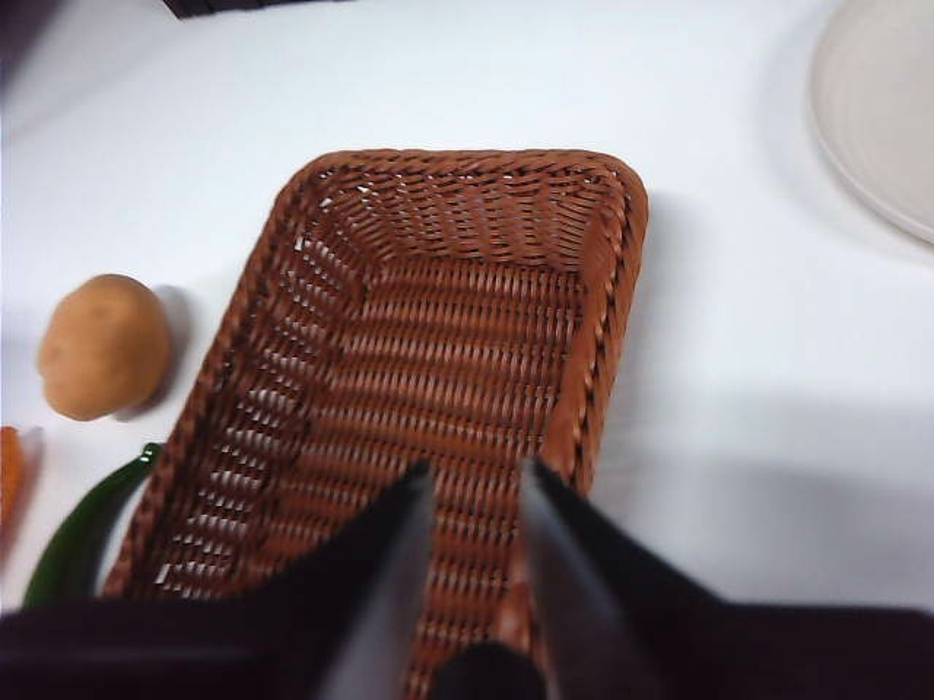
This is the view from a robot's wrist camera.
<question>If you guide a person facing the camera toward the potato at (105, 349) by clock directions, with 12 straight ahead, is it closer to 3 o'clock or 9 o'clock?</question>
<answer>3 o'clock.</answer>
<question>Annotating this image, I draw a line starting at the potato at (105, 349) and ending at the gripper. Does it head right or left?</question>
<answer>Right.</answer>
